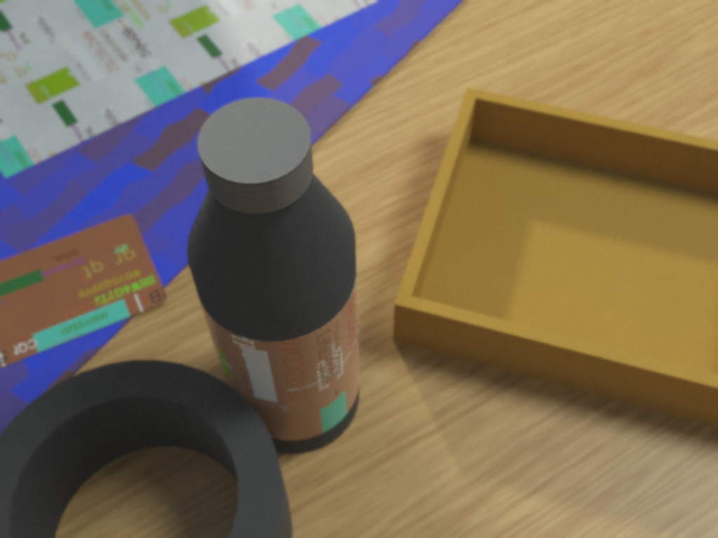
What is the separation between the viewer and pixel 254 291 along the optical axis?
0.256 m

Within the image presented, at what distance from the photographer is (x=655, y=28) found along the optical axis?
0.485 m

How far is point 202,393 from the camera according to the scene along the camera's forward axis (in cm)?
31.7

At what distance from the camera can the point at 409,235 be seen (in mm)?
412

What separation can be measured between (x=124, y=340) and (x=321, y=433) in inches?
3.99

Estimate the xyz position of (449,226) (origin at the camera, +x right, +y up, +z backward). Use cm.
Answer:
(4.2, 2.0, -41.1)

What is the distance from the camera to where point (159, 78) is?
46.5 centimetres

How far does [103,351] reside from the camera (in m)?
0.380

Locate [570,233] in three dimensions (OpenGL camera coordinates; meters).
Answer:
(0.097, 0.016, -0.408)

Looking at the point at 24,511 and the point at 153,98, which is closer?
the point at 24,511

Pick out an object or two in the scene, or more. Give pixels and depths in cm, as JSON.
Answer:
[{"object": "bottle", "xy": [277, 274], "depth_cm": 25.3}]

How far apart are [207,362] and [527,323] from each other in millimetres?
138

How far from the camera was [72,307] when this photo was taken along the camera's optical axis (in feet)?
1.276

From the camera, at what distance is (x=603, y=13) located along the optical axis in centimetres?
49.2

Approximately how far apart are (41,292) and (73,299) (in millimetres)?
15

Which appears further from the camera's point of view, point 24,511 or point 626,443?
point 626,443

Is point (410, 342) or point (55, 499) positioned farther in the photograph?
point (410, 342)

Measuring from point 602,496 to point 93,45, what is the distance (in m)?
0.345
